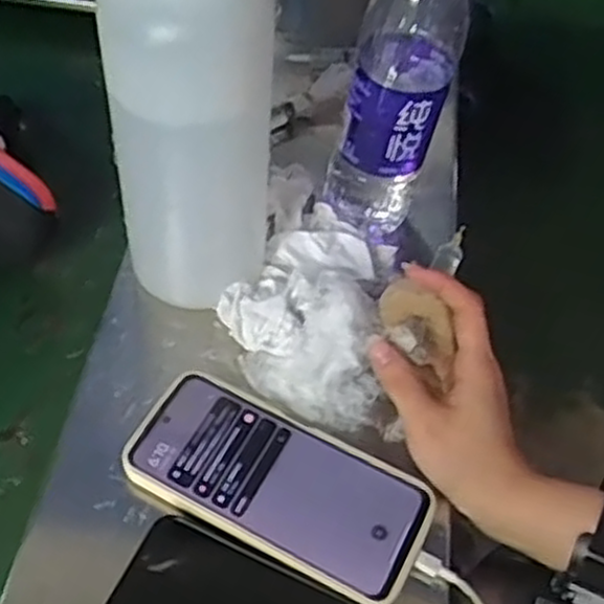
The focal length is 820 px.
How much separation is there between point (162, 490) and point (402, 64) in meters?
0.32

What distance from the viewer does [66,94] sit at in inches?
27.63

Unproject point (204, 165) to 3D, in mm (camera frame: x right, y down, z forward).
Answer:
(-54, -75, 454)

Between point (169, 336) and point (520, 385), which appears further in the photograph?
point (520, 385)

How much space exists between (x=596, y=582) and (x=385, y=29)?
1.146 ft

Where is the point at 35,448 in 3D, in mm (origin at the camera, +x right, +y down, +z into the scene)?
(-173, 95, 521)

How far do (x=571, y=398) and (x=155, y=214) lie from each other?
45.16 inches

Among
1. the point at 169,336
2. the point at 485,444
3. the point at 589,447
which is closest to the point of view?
the point at 485,444

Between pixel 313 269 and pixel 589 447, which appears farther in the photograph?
pixel 589 447

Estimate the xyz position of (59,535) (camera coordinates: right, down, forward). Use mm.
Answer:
(-136, 131, 452)

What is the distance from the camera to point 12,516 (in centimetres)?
49.3

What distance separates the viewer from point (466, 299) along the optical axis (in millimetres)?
475

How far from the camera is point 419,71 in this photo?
568 millimetres

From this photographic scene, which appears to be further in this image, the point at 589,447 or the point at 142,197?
the point at 589,447

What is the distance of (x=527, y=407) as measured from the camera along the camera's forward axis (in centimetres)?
146.3

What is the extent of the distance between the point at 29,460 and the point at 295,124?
354 mm

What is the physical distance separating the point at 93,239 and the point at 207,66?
269 millimetres

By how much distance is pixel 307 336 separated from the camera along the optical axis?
51.1 cm

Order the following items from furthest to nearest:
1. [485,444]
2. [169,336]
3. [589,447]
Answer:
1. [589,447]
2. [169,336]
3. [485,444]

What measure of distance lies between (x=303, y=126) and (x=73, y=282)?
236mm

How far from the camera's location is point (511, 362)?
1.66 metres

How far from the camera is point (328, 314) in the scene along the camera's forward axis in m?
0.51

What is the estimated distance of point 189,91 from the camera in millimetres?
414
